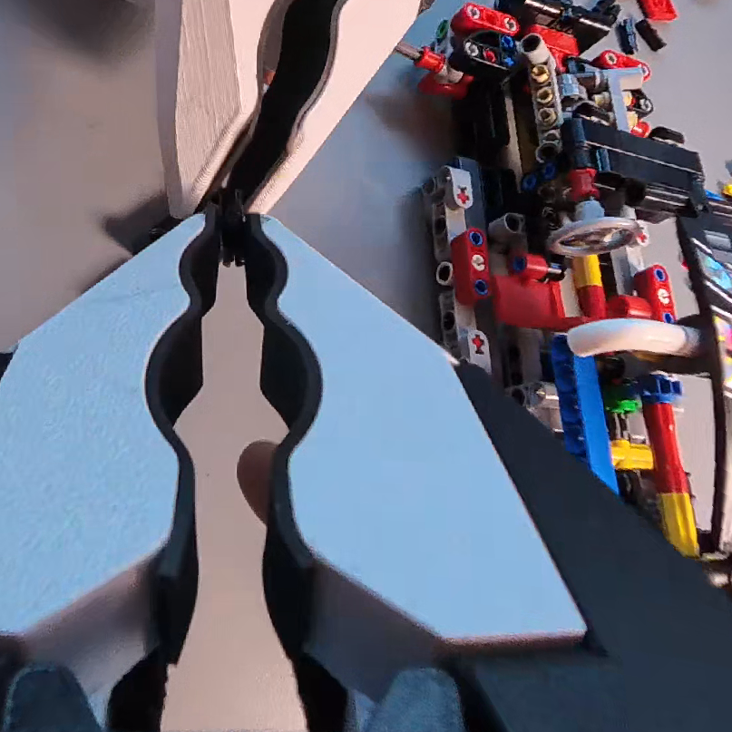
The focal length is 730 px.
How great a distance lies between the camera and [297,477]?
8.0 centimetres

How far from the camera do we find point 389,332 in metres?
0.10

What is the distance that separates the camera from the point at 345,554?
74mm

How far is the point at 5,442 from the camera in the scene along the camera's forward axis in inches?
3.06

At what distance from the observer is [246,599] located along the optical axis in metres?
0.19

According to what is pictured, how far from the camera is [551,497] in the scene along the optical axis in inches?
3.27

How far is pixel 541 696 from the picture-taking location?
66 millimetres

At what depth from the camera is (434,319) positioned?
0.798 feet
